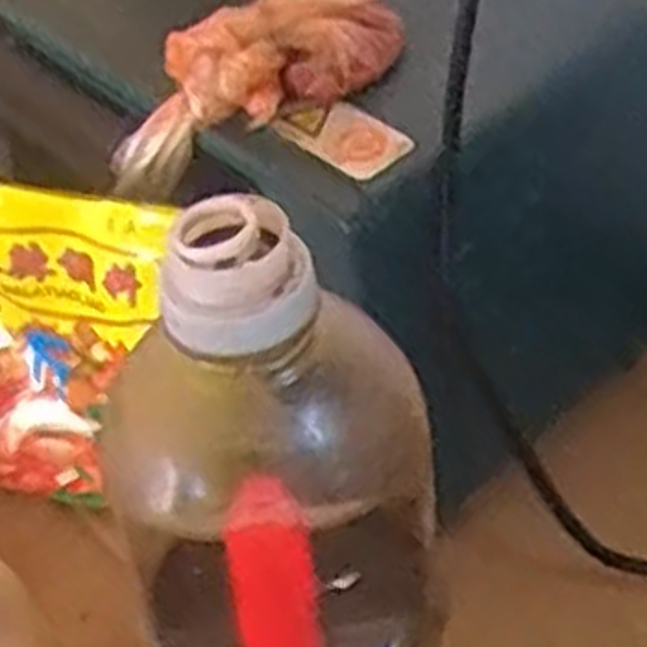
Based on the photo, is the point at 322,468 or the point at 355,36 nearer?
the point at 322,468

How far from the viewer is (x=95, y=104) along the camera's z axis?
0.719 m

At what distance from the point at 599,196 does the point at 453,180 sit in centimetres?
10.4

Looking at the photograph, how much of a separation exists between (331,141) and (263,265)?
0.228m

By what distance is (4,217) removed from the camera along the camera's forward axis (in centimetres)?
56.2

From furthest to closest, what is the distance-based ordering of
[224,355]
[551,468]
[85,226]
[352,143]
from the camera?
1. [551,468]
2. [85,226]
3. [352,143]
4. [224,355]

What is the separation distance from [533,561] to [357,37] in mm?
247

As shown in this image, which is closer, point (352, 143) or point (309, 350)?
point (309, 350)

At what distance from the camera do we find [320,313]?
0.958 ft

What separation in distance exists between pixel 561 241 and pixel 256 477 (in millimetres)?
288

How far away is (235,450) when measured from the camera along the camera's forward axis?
30.6 centimetres

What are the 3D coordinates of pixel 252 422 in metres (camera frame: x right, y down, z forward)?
(-0.016, 0.022, 0.302)

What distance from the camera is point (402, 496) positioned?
315mm

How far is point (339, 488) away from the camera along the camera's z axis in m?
0.310

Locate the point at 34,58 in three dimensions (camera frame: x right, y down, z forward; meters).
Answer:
(-0.148, -0.135, 0.661)

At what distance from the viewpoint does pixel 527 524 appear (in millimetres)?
602

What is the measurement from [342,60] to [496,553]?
0.235m

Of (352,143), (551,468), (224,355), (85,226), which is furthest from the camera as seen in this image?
(551,468)

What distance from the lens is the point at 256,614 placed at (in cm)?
31.9

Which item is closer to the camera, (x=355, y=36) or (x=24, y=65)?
(x=355, y=36)

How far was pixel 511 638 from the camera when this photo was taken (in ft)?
1.912

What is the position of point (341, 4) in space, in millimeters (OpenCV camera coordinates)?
(7, -127, 514)
